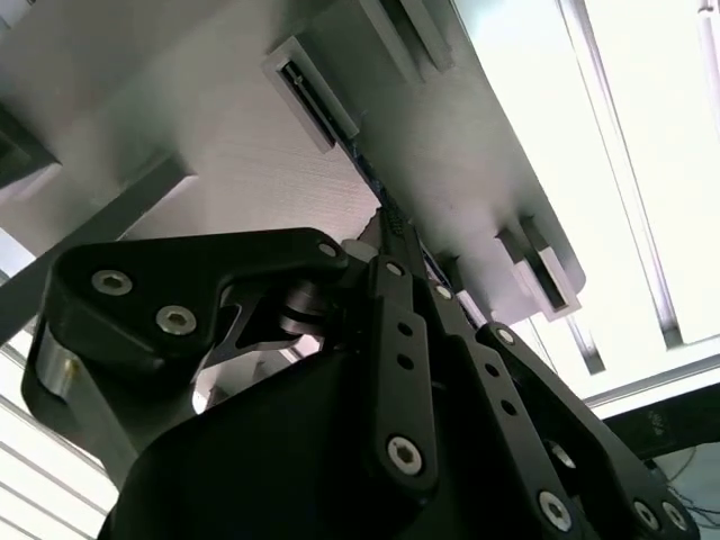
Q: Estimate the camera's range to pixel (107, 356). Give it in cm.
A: 7.2 centimeters.
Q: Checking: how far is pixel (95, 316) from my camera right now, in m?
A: 0.070 meters.
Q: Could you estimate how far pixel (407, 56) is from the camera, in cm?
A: 13.4 centimeters.
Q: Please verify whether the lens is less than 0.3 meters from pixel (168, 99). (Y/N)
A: Y.
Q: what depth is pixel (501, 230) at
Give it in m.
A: 0.191 meters.
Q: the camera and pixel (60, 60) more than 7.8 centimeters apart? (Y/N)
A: Y.
